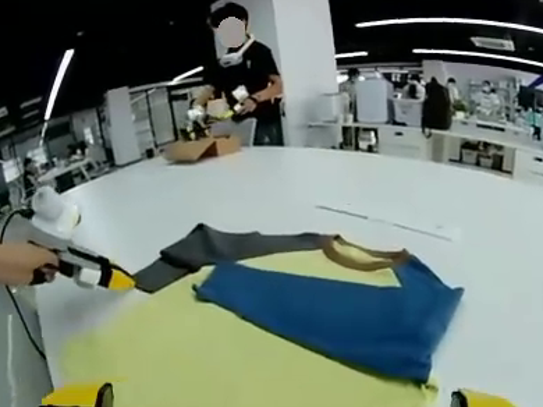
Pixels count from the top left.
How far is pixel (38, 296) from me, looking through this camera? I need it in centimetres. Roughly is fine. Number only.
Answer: 42
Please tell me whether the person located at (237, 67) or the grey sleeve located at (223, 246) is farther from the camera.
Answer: person
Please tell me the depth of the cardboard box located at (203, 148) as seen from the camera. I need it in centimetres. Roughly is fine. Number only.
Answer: 137
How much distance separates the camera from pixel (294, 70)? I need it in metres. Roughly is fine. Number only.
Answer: 3.01
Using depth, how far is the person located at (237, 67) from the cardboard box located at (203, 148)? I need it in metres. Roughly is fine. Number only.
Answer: 0.58
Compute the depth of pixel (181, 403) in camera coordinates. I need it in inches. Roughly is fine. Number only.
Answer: 8
